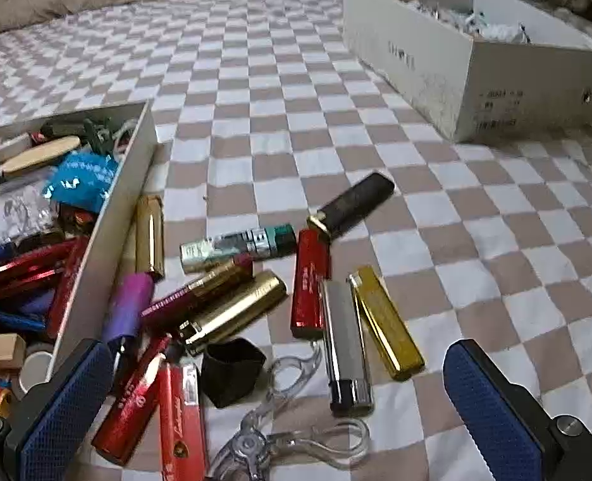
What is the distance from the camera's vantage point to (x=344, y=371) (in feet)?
0.64

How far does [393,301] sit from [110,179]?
0.23 meters

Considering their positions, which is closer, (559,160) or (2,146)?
(2,146)

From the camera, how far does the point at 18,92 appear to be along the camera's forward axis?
505mm

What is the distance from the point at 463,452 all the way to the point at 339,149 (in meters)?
0.28

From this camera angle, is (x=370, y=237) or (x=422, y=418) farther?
(x=370, y=237)

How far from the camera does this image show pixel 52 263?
0.23 meters

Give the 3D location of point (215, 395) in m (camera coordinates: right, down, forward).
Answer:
(-0.041, 0.081, 0.189)

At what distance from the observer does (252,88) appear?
45.2 cm

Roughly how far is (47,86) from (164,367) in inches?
21.87

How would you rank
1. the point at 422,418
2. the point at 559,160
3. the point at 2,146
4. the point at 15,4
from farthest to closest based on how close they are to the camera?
the point at 15,4
the point at 559,160
the point at 2,146
the point at 422,418

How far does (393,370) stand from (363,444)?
0.04 metres

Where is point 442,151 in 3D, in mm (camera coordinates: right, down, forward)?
(143, -86, 354)

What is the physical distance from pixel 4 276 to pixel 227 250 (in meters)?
0.16

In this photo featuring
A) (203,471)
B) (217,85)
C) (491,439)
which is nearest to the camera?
(491,439)

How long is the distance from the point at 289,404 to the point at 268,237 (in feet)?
0.39

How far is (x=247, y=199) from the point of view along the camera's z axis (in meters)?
0.31

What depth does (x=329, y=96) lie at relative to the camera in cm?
43.6

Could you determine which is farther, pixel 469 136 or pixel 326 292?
pixel 469 136

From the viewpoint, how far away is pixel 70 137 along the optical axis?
33.1cm

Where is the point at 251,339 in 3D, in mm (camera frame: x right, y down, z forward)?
(-26, 58, 225)

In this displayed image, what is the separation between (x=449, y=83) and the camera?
13.42 inches

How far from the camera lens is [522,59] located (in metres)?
0.31
